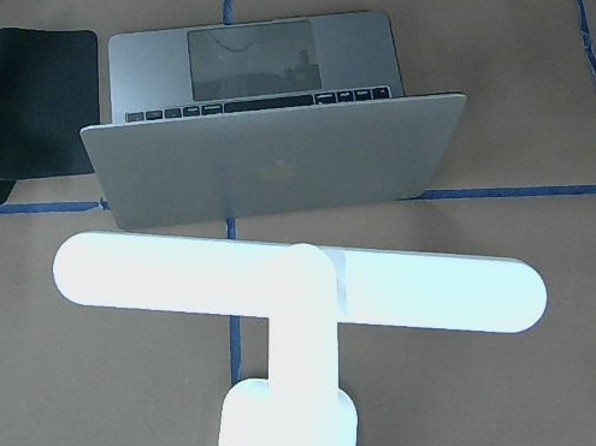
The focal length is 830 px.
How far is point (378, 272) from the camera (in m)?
0.467
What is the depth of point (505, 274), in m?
0.465
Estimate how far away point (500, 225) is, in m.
0.840
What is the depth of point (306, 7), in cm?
93.0
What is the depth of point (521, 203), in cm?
84.9
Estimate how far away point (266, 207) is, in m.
0.828
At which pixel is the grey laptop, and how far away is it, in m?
(301, 117), 0.655 m
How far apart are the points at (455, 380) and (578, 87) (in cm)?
34.8
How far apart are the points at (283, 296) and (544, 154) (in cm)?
50.1
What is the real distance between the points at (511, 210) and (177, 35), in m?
0.396
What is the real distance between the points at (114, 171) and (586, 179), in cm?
48.6
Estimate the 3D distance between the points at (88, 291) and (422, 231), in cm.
44.8
